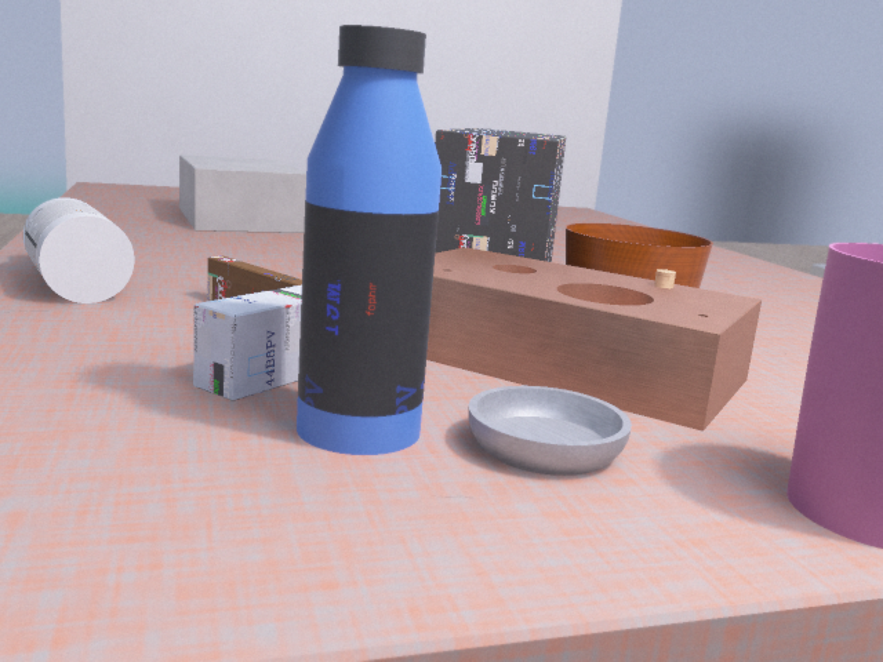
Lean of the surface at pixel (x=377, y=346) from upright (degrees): 0°
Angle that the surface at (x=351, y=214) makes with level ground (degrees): 89°
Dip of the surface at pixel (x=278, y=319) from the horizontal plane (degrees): 90°
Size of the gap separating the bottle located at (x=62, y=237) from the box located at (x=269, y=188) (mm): 178 mm
